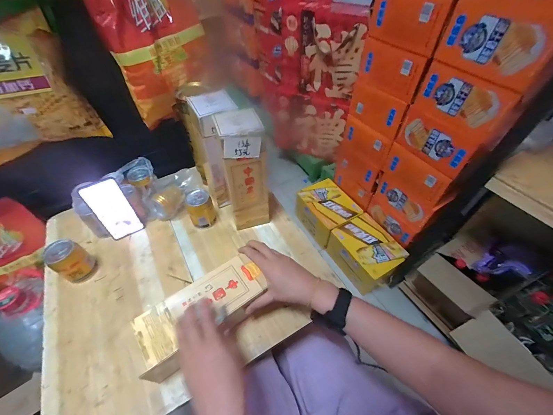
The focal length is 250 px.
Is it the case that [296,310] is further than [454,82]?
No

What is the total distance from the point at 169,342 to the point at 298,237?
36.5 cm

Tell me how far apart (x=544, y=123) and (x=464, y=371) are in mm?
708

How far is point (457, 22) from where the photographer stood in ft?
1.942

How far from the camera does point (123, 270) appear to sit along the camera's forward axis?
1.942ft

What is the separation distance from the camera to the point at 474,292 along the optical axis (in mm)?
769

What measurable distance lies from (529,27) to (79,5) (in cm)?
91.7

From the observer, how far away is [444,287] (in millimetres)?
782

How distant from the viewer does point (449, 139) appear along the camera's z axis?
730 mm

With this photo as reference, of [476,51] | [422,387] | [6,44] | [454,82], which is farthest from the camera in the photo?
[454,82]

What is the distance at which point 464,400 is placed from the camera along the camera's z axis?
32.9 centimetres

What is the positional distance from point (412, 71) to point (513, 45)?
237 mm

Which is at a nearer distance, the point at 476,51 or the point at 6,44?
the point at 6,44

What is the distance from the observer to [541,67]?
19.68 inches

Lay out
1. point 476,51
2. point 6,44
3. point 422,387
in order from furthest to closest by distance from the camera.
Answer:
point 476,51 > point 6,44 > point 422,387

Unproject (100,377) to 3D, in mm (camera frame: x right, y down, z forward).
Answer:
(-320, 308, 457)

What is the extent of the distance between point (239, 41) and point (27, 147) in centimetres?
155.5

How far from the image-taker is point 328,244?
1.195 m

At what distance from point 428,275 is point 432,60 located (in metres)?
0.630

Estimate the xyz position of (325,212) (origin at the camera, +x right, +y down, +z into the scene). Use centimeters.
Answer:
(22.9, 2.2, 119.0)

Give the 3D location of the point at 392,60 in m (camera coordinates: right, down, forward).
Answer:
(0.359, -0.457, 0.782)

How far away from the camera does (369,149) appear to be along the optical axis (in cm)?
102.5
